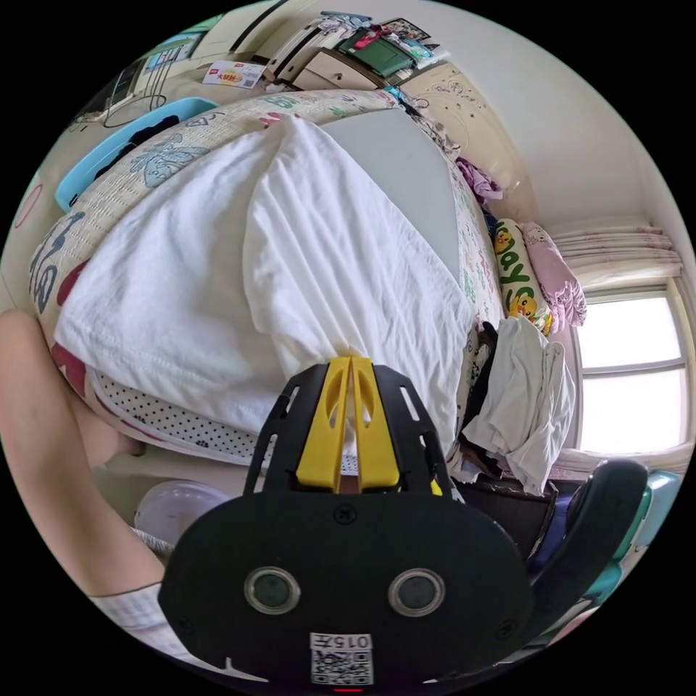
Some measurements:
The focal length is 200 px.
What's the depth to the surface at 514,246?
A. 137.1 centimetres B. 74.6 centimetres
A
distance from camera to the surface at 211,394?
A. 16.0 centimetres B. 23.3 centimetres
A
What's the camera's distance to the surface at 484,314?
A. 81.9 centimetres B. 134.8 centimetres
A
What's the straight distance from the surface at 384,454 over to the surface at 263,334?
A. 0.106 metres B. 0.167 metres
B
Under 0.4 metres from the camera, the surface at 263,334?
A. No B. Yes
B
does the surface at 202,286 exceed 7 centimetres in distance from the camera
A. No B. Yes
B
